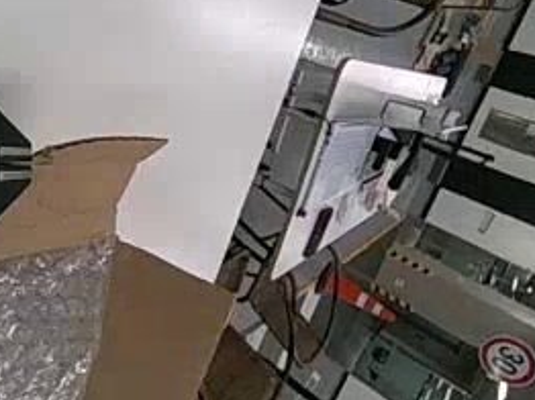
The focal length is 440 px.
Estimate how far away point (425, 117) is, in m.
1.300
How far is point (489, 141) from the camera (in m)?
8.469
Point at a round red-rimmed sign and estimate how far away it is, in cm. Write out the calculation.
Pixel: (507, 356)
Edge pixels: (494, 377), (526, 345)
Apparent size = sqrt((526 - 494)^2 + (377 - 345)^2) = 45 px
Real size: about 41.4 cm
Distance = focal length * real size / apparent size = 440 * 41.4 / 45 = 404.8 cm
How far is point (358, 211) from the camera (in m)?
1.573
